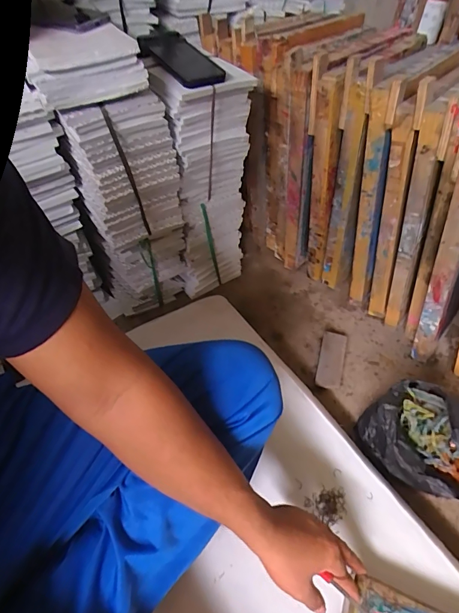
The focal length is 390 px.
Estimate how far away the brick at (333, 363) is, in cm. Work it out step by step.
Edges: (336, 332), (326, 389)
Real size ≈ 12.6 cm
Apparent size = sqrt((336 - 326)^2 + (389 - 332)^2) = 58 px
Distance from the camera = focal length * real size / apparent size = 390 * 12.6 / 58 = 84.7 cm
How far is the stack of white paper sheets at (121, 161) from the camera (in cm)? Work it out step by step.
Edges: (86, 107), (123, 251)
Real size ≈ 27.3 cm
Apparent size = sqrt((123 - 86)^2 + (251 - 107)^2) = 149 px
Distance from the camera = focal length * real size / apparent size = 390 * 27.3 / 149 = 71.5 cm
